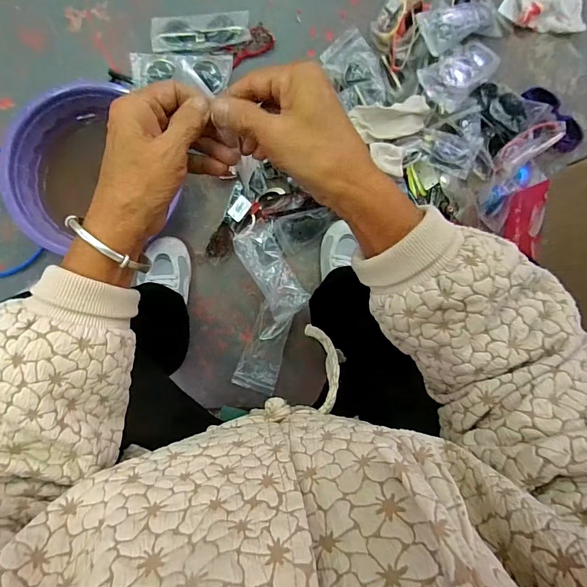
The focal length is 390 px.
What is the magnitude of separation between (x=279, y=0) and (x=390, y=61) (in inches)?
9.92

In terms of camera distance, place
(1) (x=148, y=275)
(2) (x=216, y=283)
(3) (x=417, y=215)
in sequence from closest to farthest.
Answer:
(3) (x=417, y=215) → (1) (x=148, y=275) → (2) (x=216, y=283)

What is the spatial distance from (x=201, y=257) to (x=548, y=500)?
0.635 m

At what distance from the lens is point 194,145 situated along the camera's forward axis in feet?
0.935

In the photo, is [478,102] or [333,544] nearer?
[333,544]

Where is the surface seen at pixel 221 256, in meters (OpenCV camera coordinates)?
(-0.139, -0.073, 0.731)

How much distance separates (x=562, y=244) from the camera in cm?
60.7

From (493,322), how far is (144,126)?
254 mm

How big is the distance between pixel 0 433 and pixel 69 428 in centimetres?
4.0

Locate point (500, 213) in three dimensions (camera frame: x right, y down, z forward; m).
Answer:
(0.409, -0.161, 0.788)

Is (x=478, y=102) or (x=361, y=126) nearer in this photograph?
(x=361, y=126)

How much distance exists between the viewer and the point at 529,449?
0.212 meters

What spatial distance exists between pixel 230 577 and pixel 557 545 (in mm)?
121

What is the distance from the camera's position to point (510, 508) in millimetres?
180

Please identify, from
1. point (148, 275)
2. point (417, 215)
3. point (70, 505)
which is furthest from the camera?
point (148, 275)

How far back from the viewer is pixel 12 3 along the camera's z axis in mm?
723

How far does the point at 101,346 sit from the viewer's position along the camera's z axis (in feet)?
0.793

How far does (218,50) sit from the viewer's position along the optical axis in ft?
2.414

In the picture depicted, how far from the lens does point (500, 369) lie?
25.0 cm

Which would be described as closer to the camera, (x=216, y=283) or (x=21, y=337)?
(x=21, y=337)

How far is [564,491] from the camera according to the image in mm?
200

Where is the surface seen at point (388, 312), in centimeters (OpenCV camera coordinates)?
(6.3, 1.2, 26.4)

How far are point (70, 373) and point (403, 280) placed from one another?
0.217 meters
